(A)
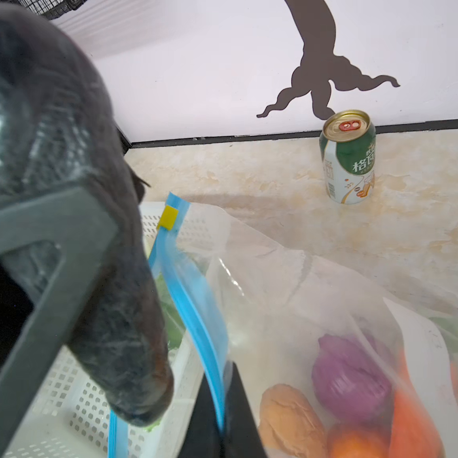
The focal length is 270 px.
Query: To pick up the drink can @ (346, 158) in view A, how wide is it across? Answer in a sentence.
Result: I'd say 0.064m.
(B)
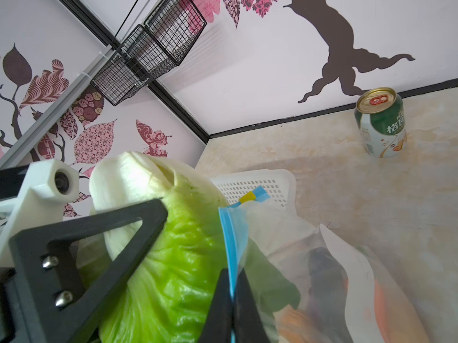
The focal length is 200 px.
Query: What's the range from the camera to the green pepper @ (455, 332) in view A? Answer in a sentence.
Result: The green pepper @ (455, 332) in view A sits about 0.270m away.
